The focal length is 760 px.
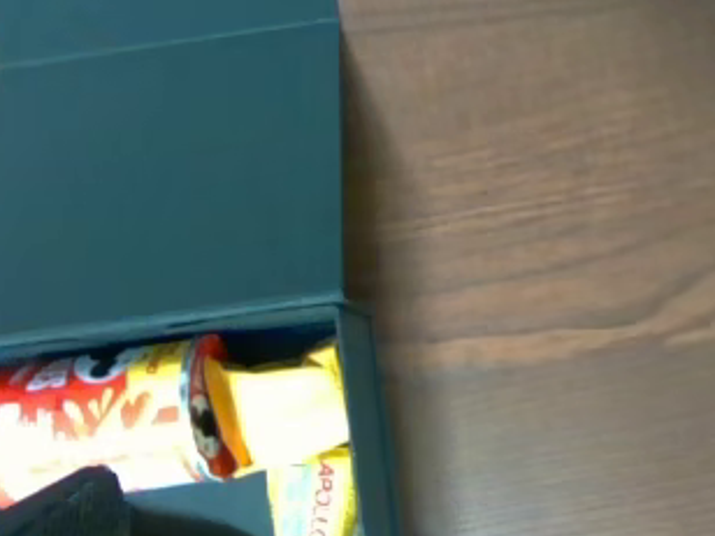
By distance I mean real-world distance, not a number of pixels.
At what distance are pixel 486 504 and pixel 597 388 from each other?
83 millimetres

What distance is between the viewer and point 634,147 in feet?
1.291

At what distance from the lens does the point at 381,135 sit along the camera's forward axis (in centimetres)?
41.9

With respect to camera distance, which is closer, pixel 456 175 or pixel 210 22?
pixel 456 175

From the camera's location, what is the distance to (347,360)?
340 mm

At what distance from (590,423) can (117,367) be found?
231mm

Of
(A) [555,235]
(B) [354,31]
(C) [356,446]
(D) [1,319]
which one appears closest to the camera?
(C) [356,446]

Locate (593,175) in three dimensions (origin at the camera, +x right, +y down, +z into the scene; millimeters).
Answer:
(129, -51, 396)

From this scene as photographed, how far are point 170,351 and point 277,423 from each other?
0.060 metres

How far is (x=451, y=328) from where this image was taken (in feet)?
1.310

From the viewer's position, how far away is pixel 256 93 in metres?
0.408

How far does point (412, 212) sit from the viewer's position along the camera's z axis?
16.16 inches

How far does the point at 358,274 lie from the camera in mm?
412

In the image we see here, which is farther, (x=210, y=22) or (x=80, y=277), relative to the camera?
(x=210, y=22)

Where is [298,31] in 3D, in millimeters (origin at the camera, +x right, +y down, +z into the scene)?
(-32, -134, 431)

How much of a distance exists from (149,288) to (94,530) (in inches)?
10.23

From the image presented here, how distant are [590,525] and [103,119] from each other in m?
0.330

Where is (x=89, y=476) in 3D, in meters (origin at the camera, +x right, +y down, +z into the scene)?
(-0.031, 0.025, 0.096)

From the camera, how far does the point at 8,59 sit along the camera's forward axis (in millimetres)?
459

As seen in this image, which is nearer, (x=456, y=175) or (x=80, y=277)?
(x=80, y=277)

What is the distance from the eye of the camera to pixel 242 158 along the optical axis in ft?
1.256

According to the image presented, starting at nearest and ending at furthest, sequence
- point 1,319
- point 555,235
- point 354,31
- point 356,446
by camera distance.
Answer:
point 356,446
point 1,319
point 555,235
point 354,31

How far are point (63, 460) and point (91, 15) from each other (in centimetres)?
25.1
